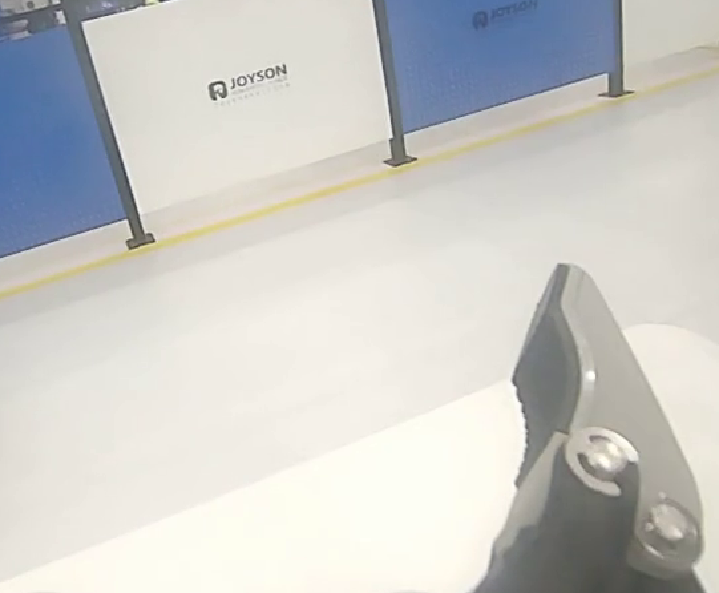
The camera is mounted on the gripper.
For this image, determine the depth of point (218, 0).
2.695 m
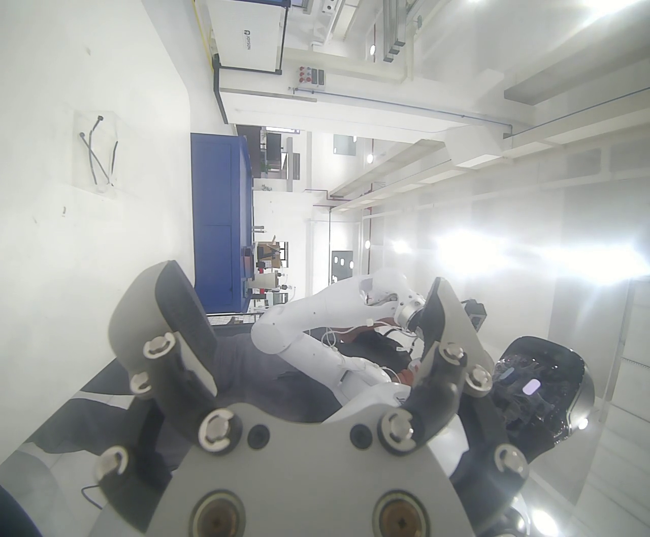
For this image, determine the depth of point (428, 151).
5.828 m
